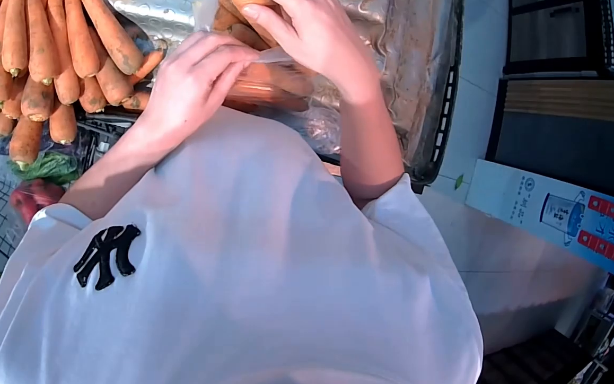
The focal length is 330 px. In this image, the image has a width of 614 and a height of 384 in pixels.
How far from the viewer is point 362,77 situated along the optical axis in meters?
0.32

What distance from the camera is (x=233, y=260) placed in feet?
0.78

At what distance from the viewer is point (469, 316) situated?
280 mm

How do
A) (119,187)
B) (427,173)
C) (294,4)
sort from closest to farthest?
(294,4) → (119,187) → (427,173)

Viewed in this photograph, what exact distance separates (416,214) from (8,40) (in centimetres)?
60.9

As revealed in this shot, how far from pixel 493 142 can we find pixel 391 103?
1820 mm

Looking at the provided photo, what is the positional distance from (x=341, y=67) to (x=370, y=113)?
6.5 centimetres

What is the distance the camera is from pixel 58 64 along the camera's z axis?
0.36 meters

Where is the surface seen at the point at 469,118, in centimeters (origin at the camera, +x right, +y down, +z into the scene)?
(113.5, -44.0, 198.8)

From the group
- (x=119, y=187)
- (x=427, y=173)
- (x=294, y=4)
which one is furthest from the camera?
(x=427, y=173)

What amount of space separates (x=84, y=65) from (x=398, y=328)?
52.8 centimetres

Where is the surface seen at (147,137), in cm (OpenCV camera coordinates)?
(-16.4, -5.5, 30.4)

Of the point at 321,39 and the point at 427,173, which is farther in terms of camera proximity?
the point at 427,173

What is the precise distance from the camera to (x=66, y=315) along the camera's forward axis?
166 mm

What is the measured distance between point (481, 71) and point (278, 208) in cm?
222.6

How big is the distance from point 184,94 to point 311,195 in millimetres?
162

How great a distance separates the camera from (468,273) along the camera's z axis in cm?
251.7

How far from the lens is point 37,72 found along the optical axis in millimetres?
328

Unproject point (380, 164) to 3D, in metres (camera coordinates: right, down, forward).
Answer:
(0.093, -0.032, 0.399)

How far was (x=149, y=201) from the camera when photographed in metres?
0.25

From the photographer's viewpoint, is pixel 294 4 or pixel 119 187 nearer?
pixel 294 4

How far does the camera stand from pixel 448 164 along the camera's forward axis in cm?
199.8
